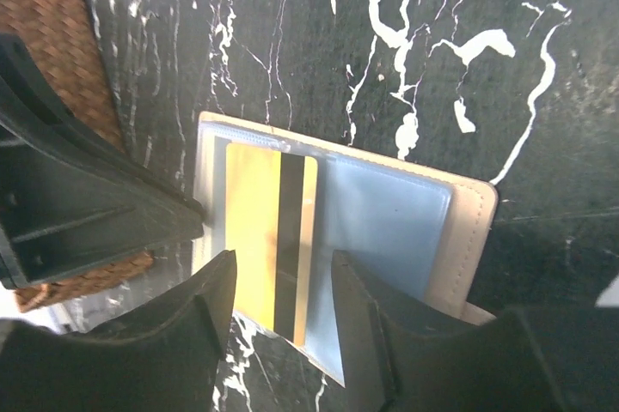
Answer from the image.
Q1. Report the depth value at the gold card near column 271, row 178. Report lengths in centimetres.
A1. Looks like 16.7cm.

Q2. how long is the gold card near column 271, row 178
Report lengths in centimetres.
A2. Around 8.5cm, longest side.

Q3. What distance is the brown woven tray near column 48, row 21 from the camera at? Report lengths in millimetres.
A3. Maybe 297mm.

